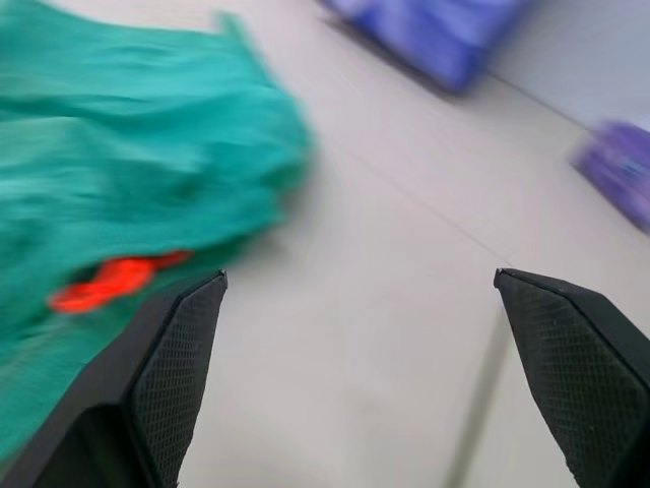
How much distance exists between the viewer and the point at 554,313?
0.258ft

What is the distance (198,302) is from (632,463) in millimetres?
79

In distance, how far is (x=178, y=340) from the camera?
0.072 meters

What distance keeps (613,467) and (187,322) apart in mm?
75

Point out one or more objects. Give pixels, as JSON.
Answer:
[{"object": "waistband", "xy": [131, 153]}]

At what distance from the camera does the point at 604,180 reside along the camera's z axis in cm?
48.4

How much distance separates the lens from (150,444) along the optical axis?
0.061m

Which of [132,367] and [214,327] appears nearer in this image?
[132,367]

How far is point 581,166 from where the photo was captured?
1.661 ft

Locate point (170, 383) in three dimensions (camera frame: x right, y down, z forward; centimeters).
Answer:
(-2.6, 2.4, 6.8)

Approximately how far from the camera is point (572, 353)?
0.238 feet

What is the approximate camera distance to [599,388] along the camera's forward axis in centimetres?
6.5

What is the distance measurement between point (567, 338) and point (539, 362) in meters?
0.012

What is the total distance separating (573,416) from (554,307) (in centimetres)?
2.0

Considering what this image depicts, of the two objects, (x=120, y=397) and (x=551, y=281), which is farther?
(x=551, y=281)

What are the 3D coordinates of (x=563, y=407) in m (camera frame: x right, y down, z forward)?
(0.046, 0.031, 0.075)

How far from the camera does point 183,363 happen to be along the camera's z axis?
74mm
